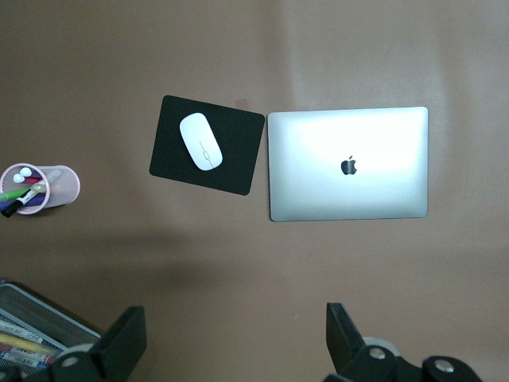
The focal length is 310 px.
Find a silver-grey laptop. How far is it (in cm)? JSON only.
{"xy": [342, 163], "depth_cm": 59.1}
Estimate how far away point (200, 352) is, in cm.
64.6
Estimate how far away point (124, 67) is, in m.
0.606
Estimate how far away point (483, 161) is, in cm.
58.3
